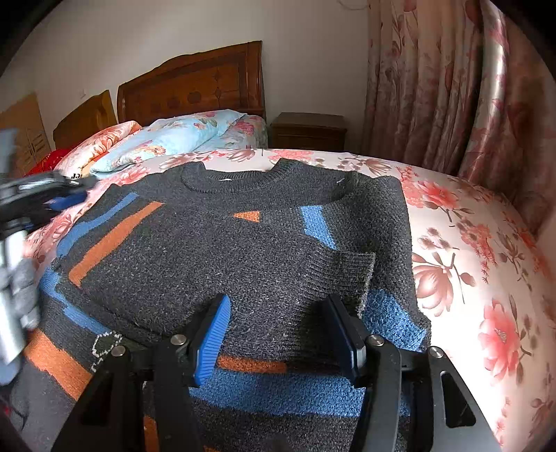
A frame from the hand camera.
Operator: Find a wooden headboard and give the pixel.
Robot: column 195, row 87
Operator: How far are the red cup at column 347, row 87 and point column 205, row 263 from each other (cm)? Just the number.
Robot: not visible
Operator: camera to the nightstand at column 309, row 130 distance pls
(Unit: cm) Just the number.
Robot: 121.3
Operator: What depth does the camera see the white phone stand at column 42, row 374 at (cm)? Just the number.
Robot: no white phone stand in view
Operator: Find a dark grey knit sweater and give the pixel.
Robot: column 243, row 243
